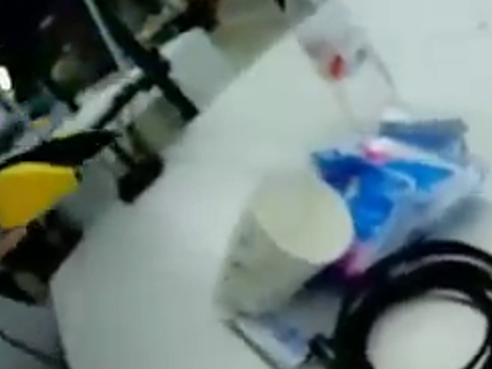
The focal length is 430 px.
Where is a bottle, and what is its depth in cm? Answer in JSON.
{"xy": [331, 37], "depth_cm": 33.0}
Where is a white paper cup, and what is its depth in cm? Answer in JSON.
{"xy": [295, 222], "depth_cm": 23.8}
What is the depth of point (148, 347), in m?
0.382
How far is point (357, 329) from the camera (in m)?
0.238
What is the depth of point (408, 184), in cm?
24.3
